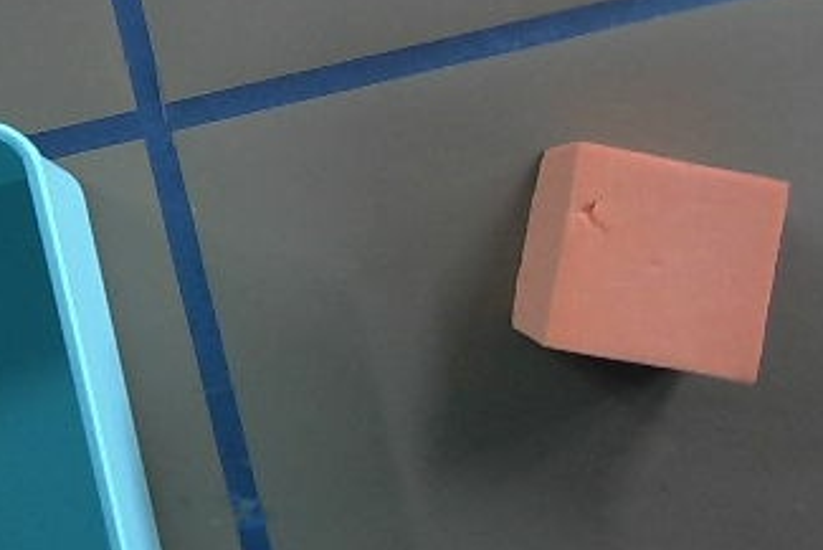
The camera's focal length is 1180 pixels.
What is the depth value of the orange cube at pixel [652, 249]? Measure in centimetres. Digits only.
34
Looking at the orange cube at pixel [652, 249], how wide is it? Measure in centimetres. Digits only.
7
